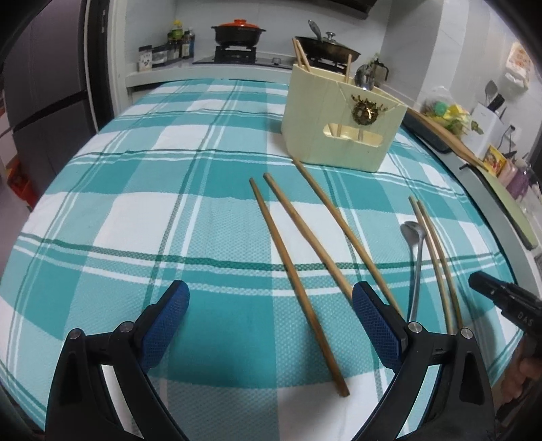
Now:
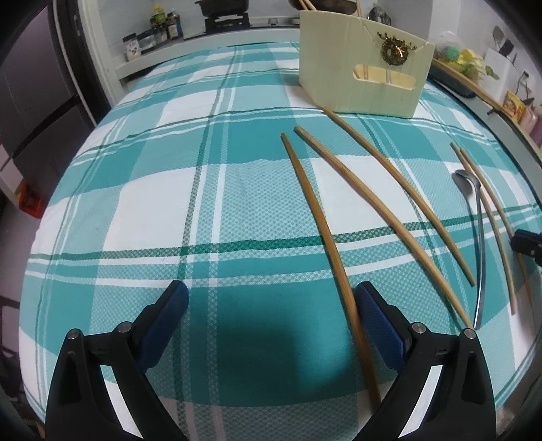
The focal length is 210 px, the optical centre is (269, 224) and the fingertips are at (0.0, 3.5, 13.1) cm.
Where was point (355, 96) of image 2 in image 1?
[323, 150]
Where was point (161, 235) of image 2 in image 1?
[142, 242]
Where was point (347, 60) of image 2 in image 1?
[320, 117]
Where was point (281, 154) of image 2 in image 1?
[247, 195]
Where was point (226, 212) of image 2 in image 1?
[195, 234]
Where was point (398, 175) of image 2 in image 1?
[343, 223]
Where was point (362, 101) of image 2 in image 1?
[329, 155]
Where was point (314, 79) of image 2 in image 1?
[291, 131]
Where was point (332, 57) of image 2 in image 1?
[308, 115]
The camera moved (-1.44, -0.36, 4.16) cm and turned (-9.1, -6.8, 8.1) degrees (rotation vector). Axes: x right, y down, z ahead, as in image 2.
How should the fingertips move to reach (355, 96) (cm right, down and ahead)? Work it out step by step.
Match in image 1: (323, 150)
Lens distortion: too large to triangulate
Depth ≈ 19.5 cm
Right of the camera ≈ 10.0 cm
Down from the camera ≈ -14.8 cm
Offset = (right, down, depth) − fingertips = (10.0, -14.8, 19.5) − (0.0, 3.5, 13.1) = (10.0, -18.3, 6.4) cm
If I closed now, would that point be between the fingertips? no
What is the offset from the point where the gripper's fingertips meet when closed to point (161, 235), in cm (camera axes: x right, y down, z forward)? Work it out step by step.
Match in image 1: (142, 242)
Lens distortion: too large to triangulate
Depth ≈ 13.6 cm
Right of the camera ≈ -7.7 cm
Down from the camera ≈ 0.7 cm
Offset = (right, down, depth) − fingertips = (-7.7, 0.7, 13.6) − (0.0, 3.5, 13.1) = (-7.7, -2.8, 0.5) cm
If I closed now, would that point be between the fingertips? no
